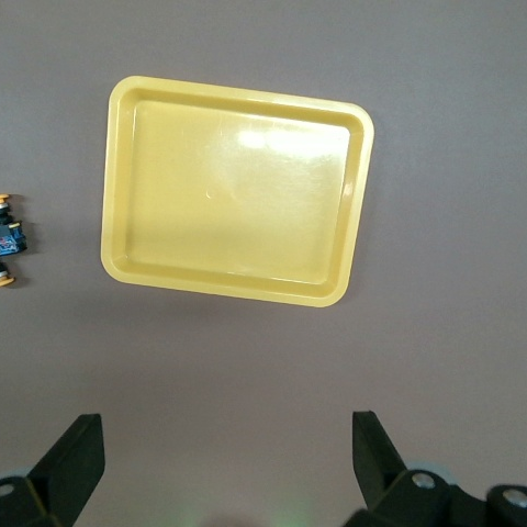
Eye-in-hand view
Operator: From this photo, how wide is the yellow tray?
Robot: Approx. 0.329 meters.
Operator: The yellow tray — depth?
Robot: Approx. 0.569 meters.
